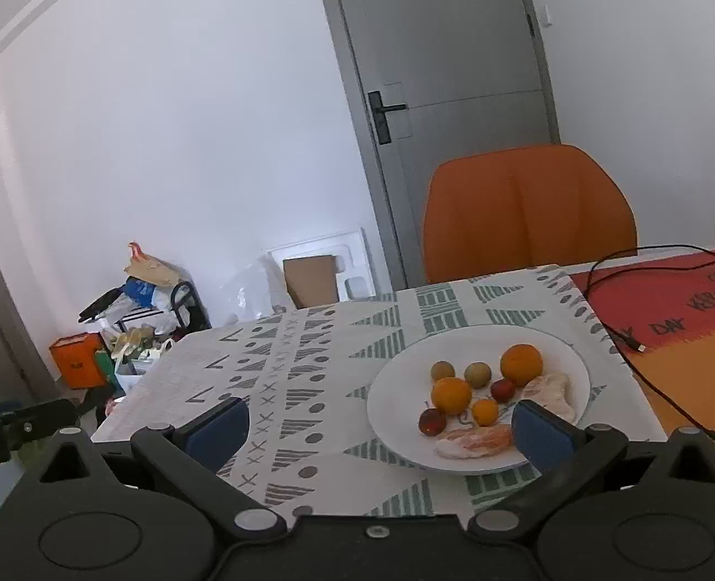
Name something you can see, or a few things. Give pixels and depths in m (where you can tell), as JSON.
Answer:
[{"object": "black cable", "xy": [658, 396]}, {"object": "grey door", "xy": [448, 77], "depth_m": 1.544}, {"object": "plate", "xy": [394, 396], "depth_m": 0.388}, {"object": "orange chair", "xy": [528, 211], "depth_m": 0.835}]

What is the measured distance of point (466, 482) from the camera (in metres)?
0.297

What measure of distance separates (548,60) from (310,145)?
1114 millimetres

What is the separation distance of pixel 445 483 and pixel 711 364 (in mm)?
316

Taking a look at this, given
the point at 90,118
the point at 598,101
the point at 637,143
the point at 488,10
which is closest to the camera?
the point at 637,143

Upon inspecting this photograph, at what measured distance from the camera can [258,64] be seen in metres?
1.584

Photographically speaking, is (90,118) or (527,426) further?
(90,118)

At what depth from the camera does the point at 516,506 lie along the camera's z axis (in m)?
0.057

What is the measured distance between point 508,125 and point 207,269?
1.587m

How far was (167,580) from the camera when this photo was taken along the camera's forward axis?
39 millimetres

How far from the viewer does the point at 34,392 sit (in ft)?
7.201

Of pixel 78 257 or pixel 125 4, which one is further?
pixel 78 257

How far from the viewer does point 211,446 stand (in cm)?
10.2

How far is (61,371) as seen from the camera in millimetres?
2200

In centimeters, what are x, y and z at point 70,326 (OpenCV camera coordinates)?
(-190.1, 22.2, 223.3)

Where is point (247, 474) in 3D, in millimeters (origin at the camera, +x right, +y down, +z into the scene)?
(-109, 179, 365)

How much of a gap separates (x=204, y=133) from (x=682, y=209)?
6.170 feet

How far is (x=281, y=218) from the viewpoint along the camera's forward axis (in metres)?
1.861
